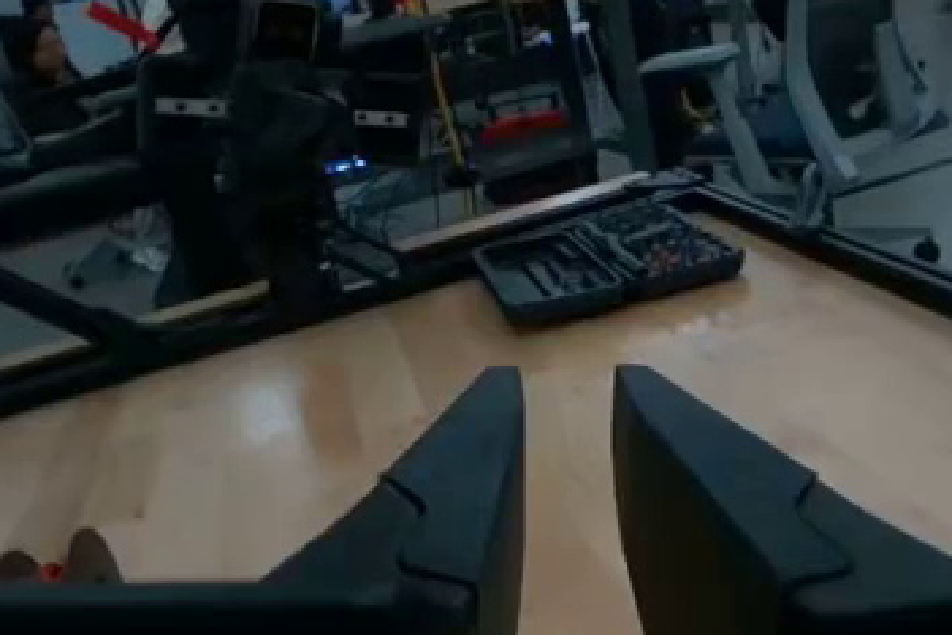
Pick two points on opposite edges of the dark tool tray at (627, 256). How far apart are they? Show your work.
True size ≈ 17.1 cm
Opposite edges: (492, 291), (707, 232)
Size in pixels = √((707 - 492)² + (291 - 232)²) = 223 px
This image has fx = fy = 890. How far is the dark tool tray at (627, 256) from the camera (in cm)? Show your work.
Distance from the camera = focal length · true size / size in pixels = 890 · 17.1 / 223 = 68.2 cm
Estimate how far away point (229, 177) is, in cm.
69.8
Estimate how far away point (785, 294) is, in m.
0.594
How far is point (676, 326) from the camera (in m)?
0.579
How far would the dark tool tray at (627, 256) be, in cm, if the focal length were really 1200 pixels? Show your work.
Distance from the camera = focal length · true size / size in pixels = 1200 · 17.1 / 223 = 92.0 cm
